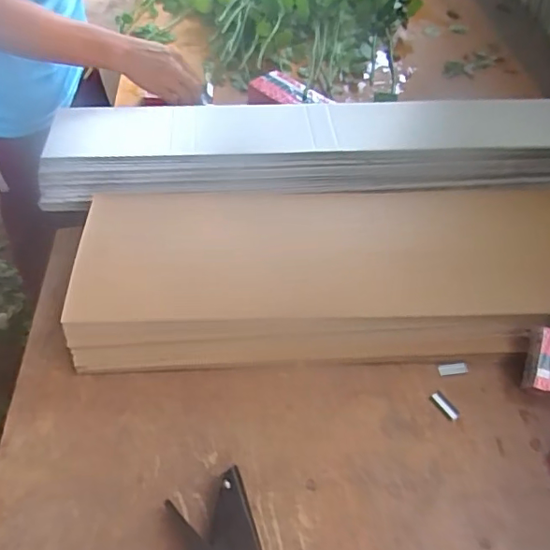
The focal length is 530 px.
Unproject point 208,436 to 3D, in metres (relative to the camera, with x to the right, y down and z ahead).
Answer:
(-0.071, 0.170, 0.564)

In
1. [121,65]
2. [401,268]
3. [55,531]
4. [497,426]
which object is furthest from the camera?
[121,65]

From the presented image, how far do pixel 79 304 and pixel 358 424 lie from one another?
0.34m

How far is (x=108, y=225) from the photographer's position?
0.70 m

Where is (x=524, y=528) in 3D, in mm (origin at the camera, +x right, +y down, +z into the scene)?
(241, 245, 513)

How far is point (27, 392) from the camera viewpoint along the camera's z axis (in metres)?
0.59

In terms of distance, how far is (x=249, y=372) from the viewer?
61.9cm

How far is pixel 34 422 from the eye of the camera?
567mm

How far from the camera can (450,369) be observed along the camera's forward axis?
0.62 meters

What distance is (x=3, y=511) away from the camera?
20.12 inches

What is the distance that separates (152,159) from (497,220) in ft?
1.56

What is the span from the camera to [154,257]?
0.66 meters

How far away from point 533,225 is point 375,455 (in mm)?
381

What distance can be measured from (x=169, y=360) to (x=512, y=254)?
444mm

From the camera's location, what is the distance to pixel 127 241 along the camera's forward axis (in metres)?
0.68

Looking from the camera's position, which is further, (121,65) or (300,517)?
(121,65)

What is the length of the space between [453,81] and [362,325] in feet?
2.32

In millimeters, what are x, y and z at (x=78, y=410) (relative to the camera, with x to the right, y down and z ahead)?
(-213, 146, 579)

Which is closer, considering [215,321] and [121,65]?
[215,321]

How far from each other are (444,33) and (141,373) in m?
0.97

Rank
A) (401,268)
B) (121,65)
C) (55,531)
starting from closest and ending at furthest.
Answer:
(55,531), (401,268), (121,65)

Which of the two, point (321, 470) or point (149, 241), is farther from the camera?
point (149, 241)

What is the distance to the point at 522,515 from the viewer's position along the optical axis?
52.1cm
